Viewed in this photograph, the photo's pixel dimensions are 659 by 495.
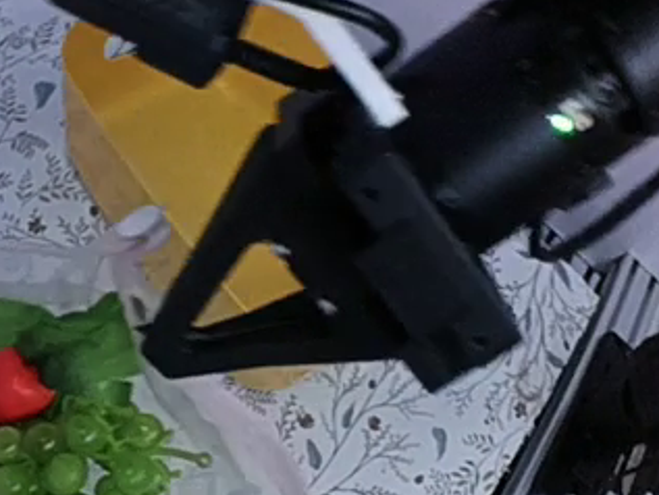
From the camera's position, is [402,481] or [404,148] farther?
[402,481]

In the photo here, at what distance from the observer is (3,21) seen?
1.906 feet

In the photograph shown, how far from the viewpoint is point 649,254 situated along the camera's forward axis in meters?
0.75

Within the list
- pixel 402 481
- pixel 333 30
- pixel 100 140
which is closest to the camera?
pixel 333 30

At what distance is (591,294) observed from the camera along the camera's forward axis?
0.70 m

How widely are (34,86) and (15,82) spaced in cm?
1.7

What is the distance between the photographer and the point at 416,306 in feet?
0.54

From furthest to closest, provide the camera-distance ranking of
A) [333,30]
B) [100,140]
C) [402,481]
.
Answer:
[402,481] → [100,140] → [333,30]

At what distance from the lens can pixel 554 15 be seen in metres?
0.16

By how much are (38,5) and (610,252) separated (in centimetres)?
65.8

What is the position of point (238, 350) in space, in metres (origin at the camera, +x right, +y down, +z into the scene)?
(-0.027, 0.031, 0.210)

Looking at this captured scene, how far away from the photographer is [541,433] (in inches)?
23.62

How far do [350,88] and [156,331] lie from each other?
3.69 inches

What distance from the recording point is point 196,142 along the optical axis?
0.59 metres

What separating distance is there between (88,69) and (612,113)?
443 millimetres

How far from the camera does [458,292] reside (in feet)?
0.52

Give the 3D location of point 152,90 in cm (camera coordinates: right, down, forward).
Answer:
(-15.2, -13.7, 59.3)

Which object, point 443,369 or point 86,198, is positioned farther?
point 86,198

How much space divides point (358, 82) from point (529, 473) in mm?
491

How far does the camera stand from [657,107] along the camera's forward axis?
0.16m

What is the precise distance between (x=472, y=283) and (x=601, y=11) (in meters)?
0.07

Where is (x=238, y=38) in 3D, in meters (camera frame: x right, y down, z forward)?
(-0.021, -0.050, 0.164)

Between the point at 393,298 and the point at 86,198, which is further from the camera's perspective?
the point at 86,198
